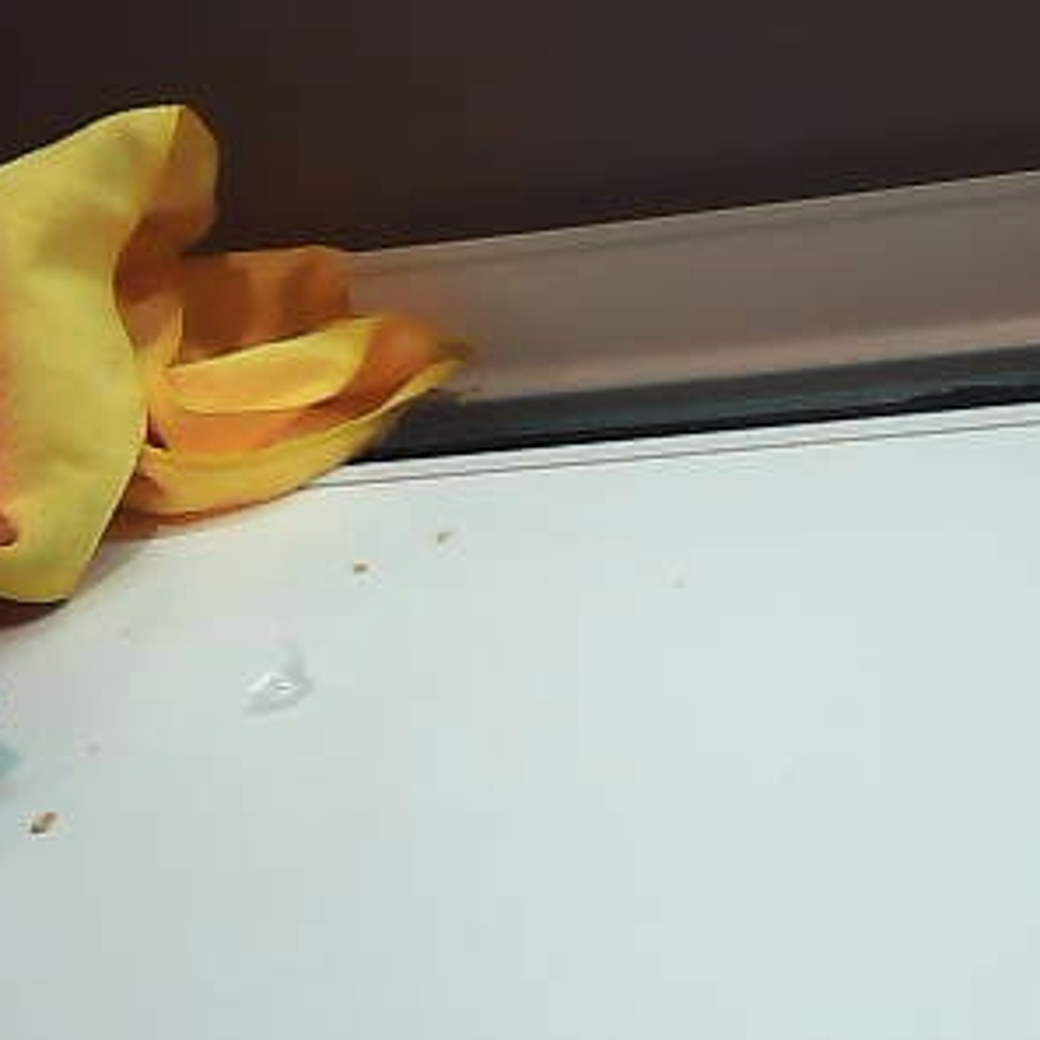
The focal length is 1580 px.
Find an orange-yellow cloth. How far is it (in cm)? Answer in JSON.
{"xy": [166, 386], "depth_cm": 59.8}
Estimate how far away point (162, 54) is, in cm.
66.2
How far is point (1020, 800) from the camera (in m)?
0.37
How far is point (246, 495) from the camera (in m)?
0.59
